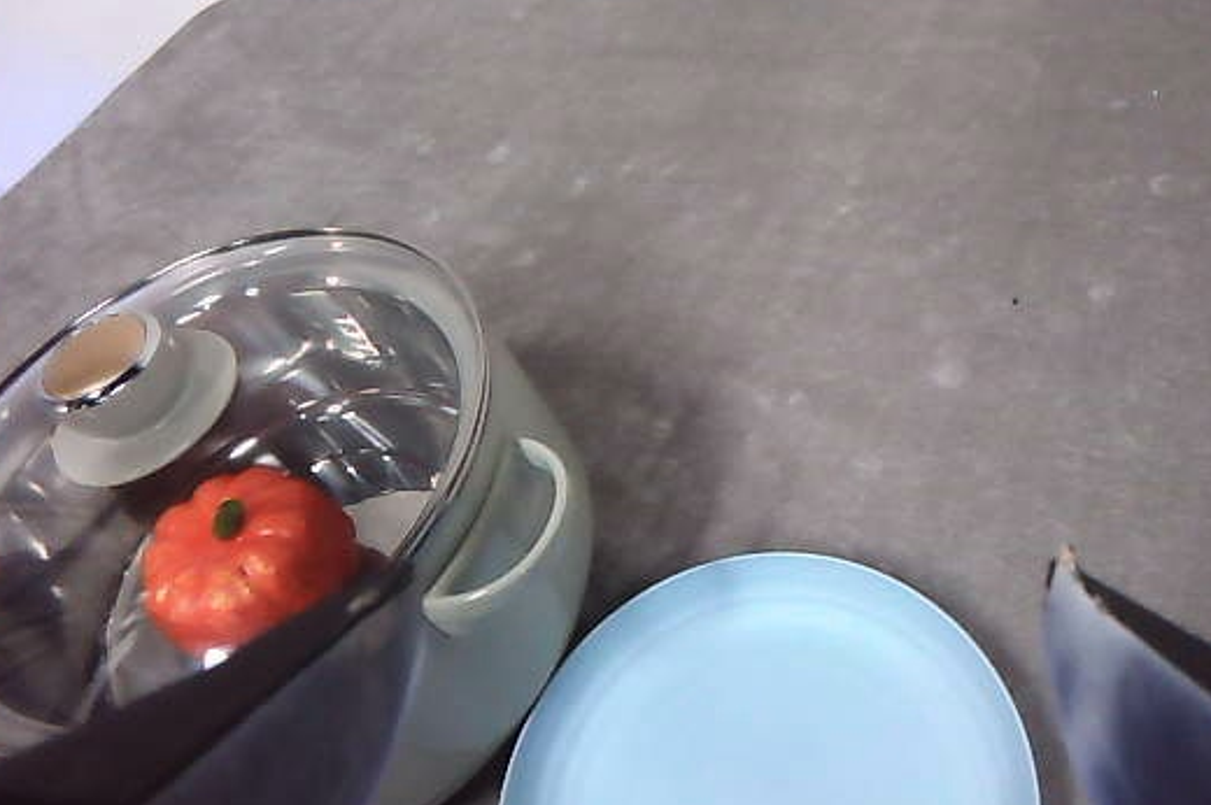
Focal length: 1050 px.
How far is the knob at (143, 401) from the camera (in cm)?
36.5
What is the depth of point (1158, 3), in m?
0.652
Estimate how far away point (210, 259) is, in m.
0.454
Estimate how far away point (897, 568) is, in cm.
45.3
